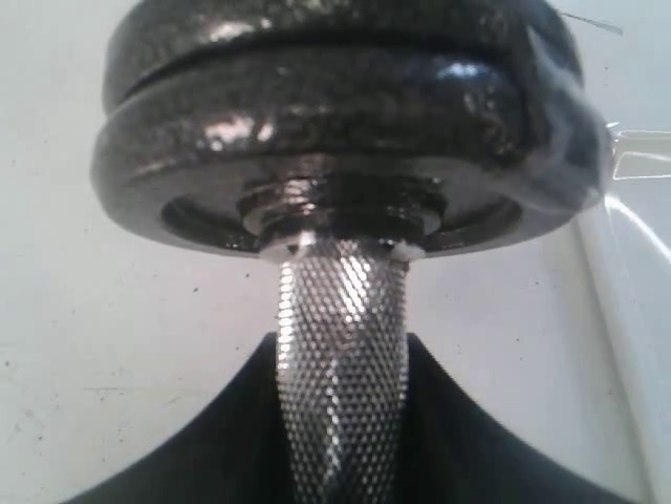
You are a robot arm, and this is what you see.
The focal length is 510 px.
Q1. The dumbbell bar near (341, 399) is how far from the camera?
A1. 7.8 cm.

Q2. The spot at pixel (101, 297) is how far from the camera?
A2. 16.2 cm.

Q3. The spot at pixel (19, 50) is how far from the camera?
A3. 19.9 cm.

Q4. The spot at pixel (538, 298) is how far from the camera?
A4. 19.5 cm.

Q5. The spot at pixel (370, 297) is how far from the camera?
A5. 8.1 cm.

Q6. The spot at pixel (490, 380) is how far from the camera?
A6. 17.7 cm.

